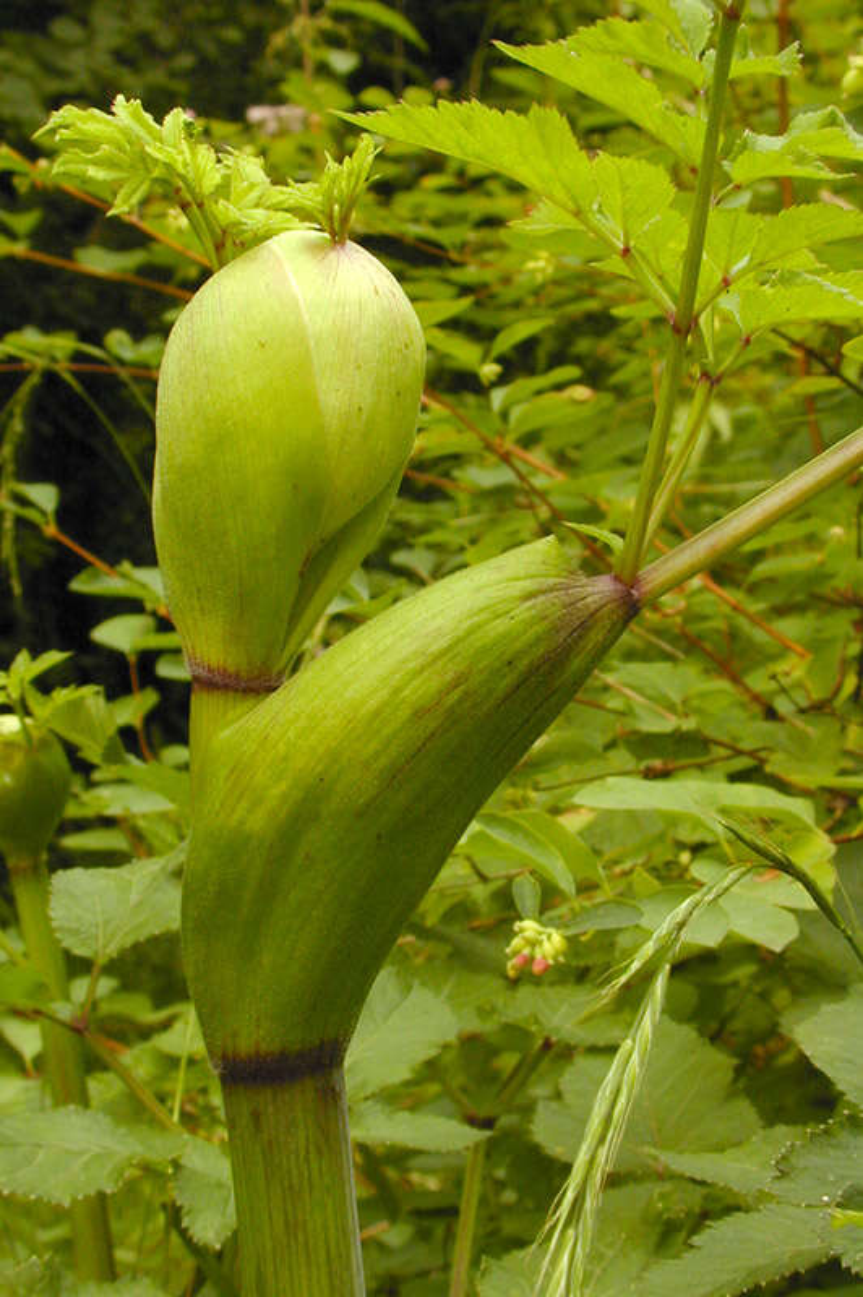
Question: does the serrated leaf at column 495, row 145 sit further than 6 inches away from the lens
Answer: Yes.

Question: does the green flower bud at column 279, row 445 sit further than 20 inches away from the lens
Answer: No.

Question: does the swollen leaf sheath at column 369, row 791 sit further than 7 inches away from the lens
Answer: Yes.

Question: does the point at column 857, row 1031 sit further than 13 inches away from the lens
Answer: Yes.

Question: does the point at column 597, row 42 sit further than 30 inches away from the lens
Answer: No.

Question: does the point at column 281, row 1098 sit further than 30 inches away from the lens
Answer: No.

